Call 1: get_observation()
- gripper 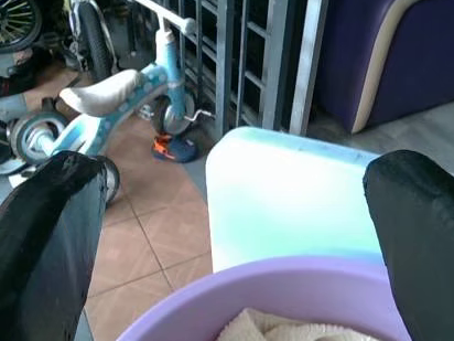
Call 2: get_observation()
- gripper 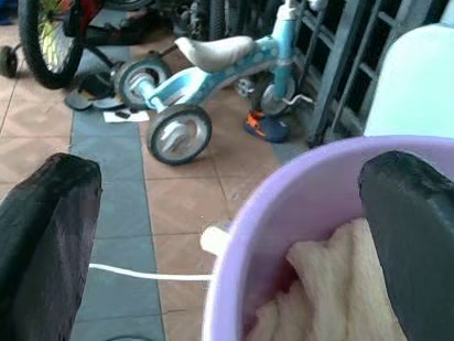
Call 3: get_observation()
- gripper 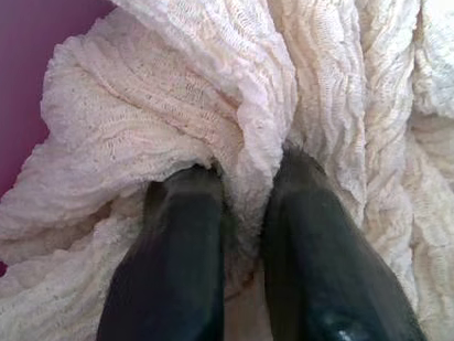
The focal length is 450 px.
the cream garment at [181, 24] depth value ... 0.07 metres
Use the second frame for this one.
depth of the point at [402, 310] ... 0.09 metres
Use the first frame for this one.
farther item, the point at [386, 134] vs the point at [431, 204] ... the point at [386, 134]
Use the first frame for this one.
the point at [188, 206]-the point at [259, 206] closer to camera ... the point at [259, 206]
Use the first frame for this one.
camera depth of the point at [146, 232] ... 1.16 metres
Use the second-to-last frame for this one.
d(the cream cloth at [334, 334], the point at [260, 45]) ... 1.13 metres
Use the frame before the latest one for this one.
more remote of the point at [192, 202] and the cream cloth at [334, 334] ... the point at [192, 202]
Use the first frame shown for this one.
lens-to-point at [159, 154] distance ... 1.38 metres
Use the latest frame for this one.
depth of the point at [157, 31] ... 0.07 metres
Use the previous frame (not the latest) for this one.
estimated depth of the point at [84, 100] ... 1.36 metres
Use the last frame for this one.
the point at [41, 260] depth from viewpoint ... 0.09 metres
